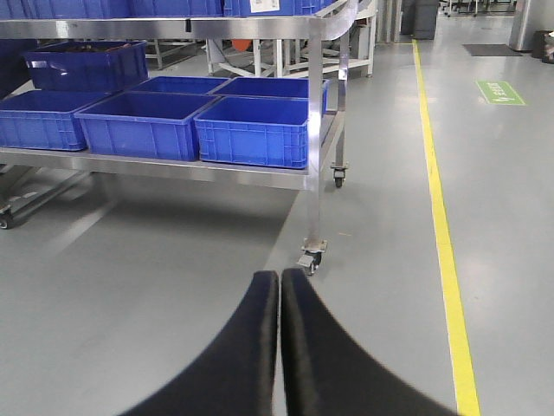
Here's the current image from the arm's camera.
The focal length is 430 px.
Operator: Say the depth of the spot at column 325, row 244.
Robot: 162.6 cm.
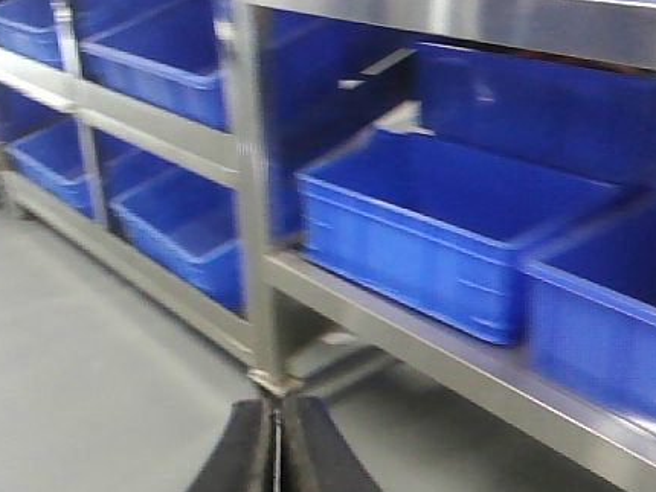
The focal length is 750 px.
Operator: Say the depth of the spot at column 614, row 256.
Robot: 113.9 cm.
